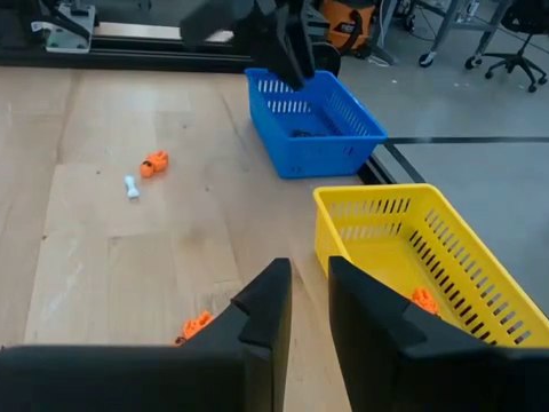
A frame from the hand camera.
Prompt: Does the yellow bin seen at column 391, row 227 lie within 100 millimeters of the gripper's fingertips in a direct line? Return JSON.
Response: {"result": false}

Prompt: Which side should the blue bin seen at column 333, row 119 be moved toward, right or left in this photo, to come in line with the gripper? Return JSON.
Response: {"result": "left"}

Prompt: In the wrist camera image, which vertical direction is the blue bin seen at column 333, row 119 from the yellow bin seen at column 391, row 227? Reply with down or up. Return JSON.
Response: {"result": "up"}

